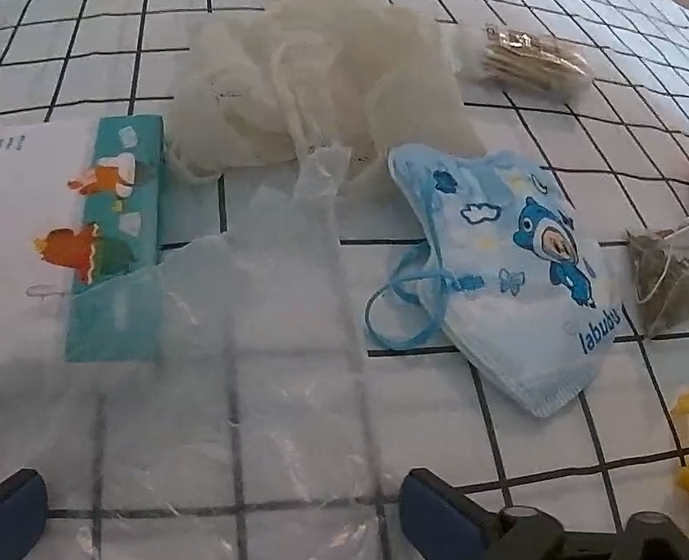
Give me the direct distance from the tissue pack near (22, 249) to the tea bag near (678, 274). In millimeters, please. Just the number.
248
I'd like the distance from the camera to the tea bag near (678, 274). In millimeters, please. Just the number.
226
What's the spatial distance between the spot at (674, 325) and the blue mask pack near (509, 266) (millimeters)? Just the number.
83
